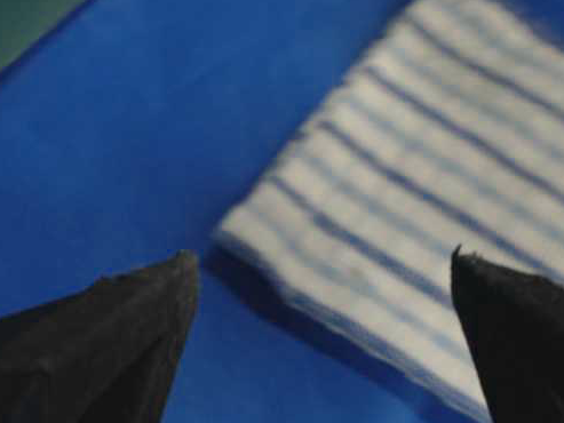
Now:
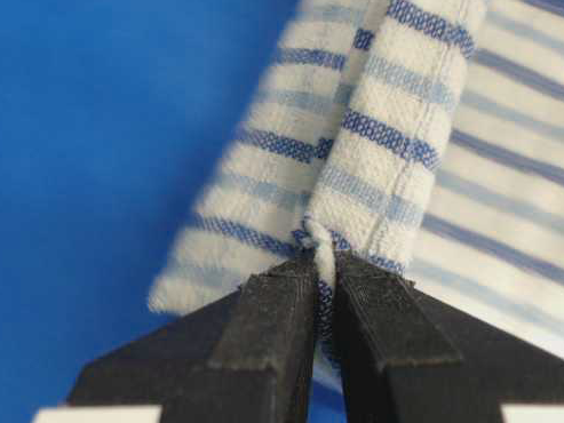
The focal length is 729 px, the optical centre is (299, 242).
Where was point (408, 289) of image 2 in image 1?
moved
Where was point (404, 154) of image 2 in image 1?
out of view
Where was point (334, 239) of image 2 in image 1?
moved
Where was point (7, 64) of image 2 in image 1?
[249, 96]
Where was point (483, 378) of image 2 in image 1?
on the gripper
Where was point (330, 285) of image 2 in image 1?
moved
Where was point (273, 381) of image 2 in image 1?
on the gripper
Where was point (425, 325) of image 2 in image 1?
on the gripper
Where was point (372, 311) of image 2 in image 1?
on the gripper
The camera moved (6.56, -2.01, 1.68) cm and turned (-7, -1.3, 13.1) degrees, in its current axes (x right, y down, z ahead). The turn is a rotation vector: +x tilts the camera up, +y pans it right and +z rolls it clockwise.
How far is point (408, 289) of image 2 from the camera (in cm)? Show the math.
Match in image 1: it moved, so can't triangulate
Depth: about 12.7 cm
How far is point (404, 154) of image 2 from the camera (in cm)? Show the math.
Match in image 1: out of view, so can't triangulate
Depth: about 16.5 cm
